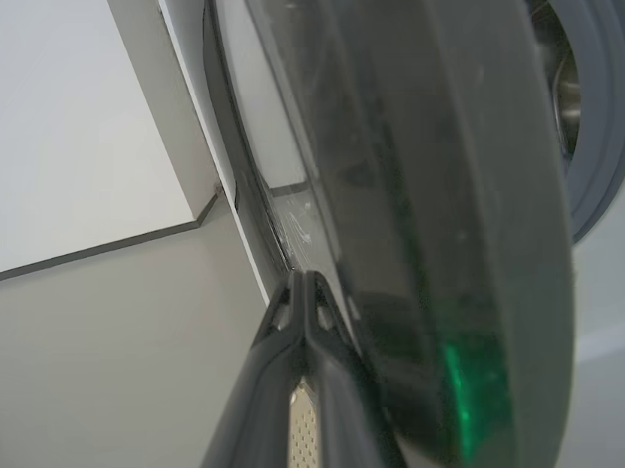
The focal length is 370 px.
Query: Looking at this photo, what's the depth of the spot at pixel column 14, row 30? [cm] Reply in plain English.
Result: The spot at pixel column 14, row 30 lies at roughly 98.3 cm from the camera.
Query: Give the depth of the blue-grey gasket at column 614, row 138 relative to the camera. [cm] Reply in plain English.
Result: The camera sees the blue-grey gasket at column 614, row 138 at a depth of 20.6 cm.
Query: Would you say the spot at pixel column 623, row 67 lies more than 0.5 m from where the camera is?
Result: no
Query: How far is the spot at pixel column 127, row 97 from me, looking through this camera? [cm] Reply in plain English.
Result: The estimated depth of the spot at pixel column 127, row 97 from the camera is 110.1 cm.
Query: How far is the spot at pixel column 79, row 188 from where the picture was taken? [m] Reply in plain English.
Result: The range from the camera to the spot at pixel column 79, row 188 is 1.225 m.
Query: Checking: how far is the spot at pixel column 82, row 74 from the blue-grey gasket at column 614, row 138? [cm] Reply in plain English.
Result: Taking depth into account, the spot at pixel column 82, row 74 and the blue-grey gasket at column 614, row 138 are 130.1 cm apart.
